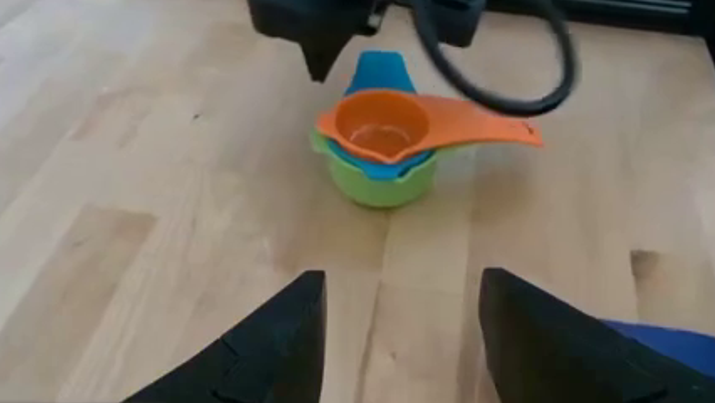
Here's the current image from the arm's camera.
For this image, is the orange cup at [388, 125] less than 790 mm away from the camera?
=> Yes.
How far are pixel [54, 96] and pixel [5, 74] from each other, in mm? Roughly is fine.
=> 57 mm.
distance from camera to pixel [123, 230], in mm? Roughly is fine.
=> 323 mm.
